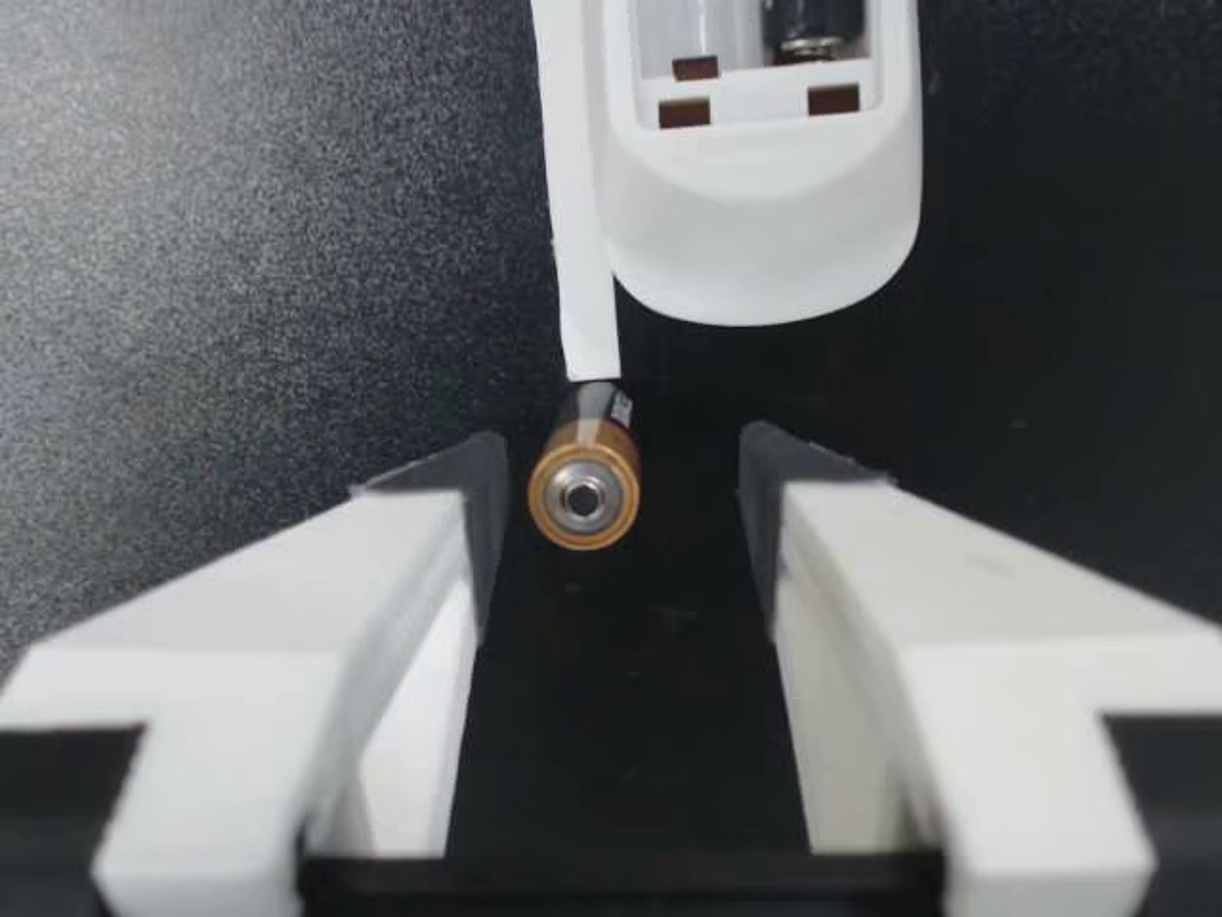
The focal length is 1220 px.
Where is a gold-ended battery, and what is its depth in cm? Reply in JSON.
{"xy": [583, 495], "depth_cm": 15.0}
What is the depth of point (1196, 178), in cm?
18.3
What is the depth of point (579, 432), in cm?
15.3
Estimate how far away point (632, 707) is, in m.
0.20
